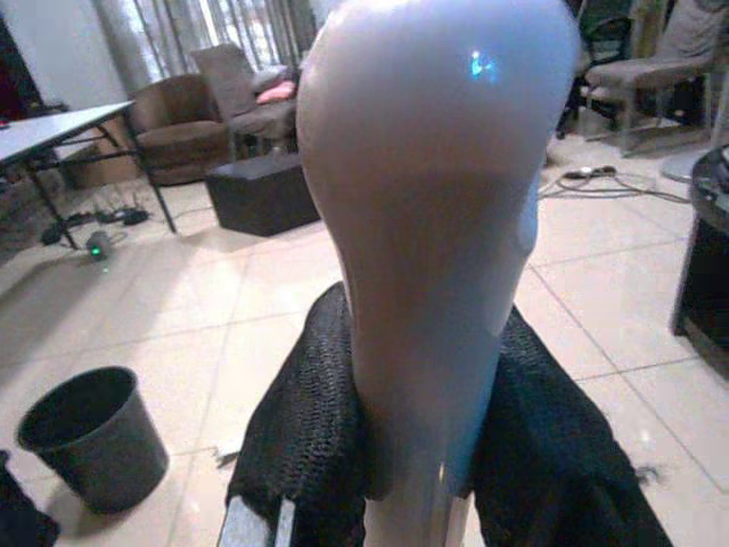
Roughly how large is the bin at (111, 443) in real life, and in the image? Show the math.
Actual size: about 30.5 cm
Edges: (55, 387), (154, 486)
Size in pixels = sqrt((154 - 55)^2 + (486 - 387)^2) = 140 px
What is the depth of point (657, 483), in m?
0.865
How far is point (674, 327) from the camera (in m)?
1.171
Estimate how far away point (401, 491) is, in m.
0.069
